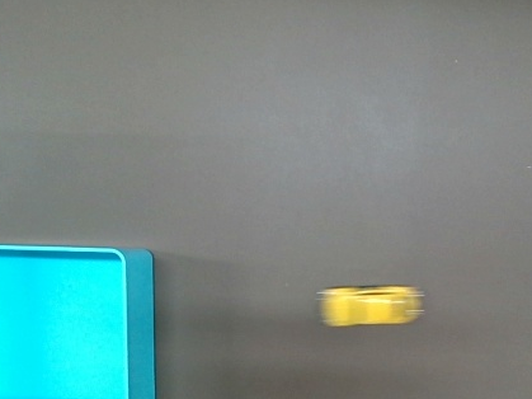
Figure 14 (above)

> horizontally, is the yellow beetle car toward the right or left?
Right.
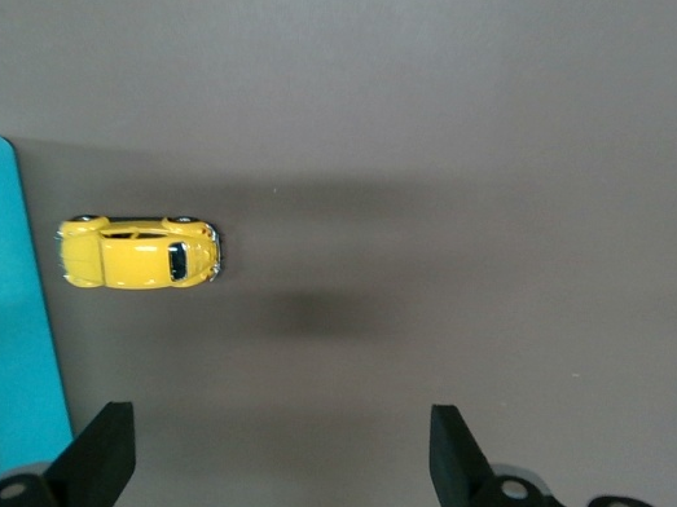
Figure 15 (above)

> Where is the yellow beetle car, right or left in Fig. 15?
Left.
